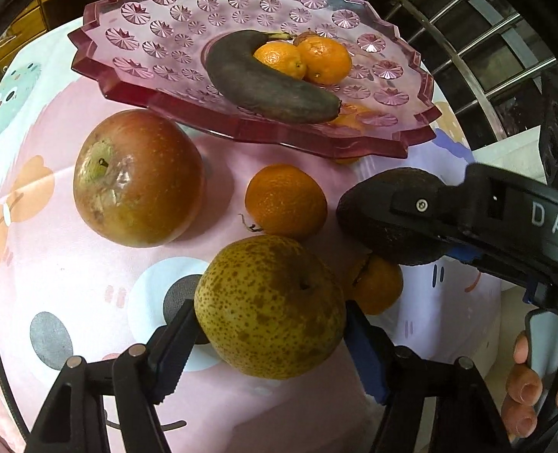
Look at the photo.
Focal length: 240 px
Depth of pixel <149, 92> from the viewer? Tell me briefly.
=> Around 7.0 centimetres.
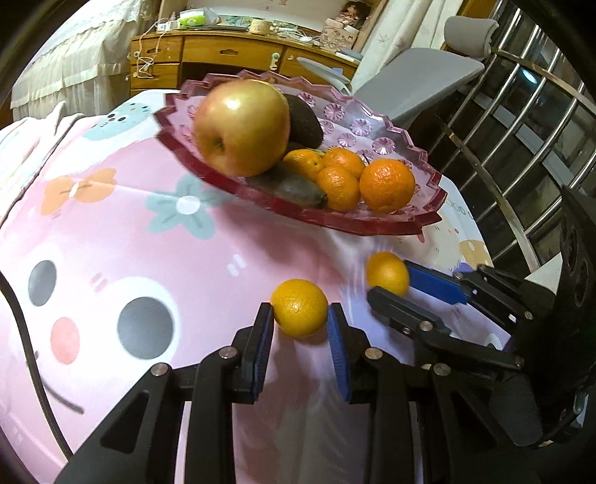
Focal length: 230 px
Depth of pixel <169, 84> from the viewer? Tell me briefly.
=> Around 79.9 centimetres.
